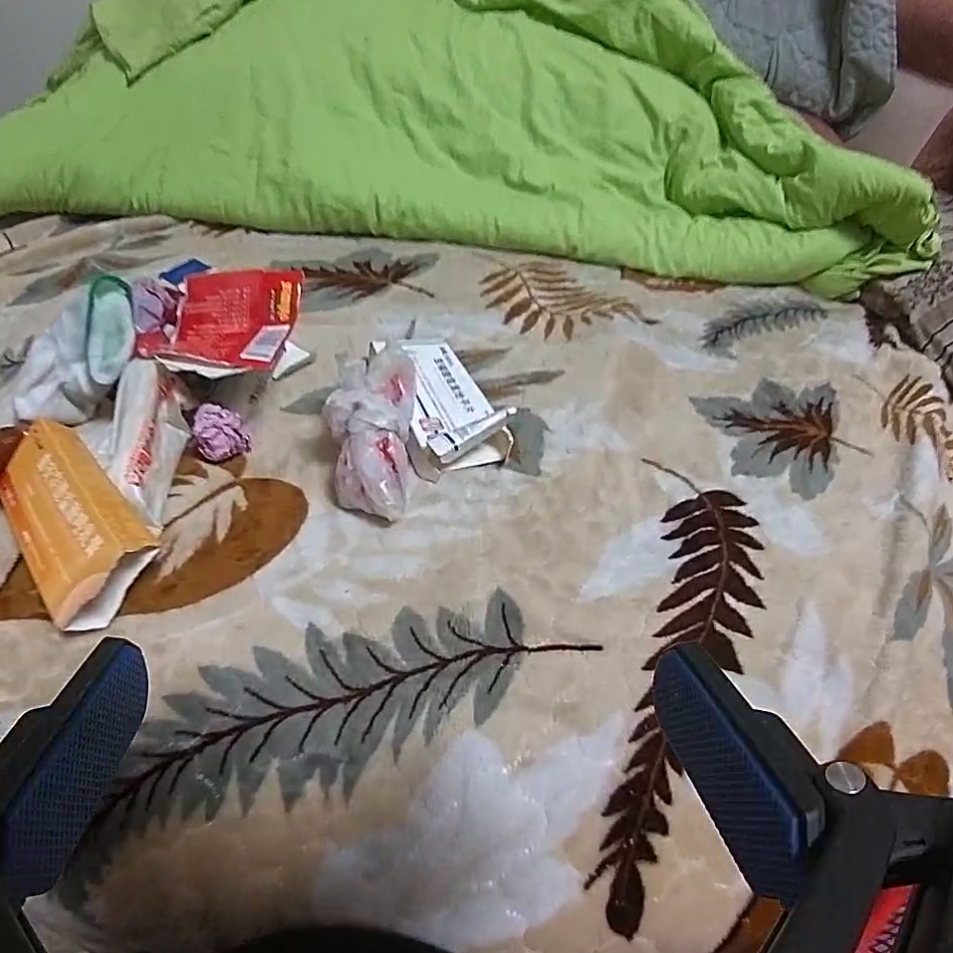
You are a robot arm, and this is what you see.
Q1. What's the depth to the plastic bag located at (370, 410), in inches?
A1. 11.4in.

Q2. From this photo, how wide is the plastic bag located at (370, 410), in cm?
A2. 3.7cm.

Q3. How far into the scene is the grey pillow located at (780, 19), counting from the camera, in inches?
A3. 23.4in.

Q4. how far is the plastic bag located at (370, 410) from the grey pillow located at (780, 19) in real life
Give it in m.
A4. 0.918m.

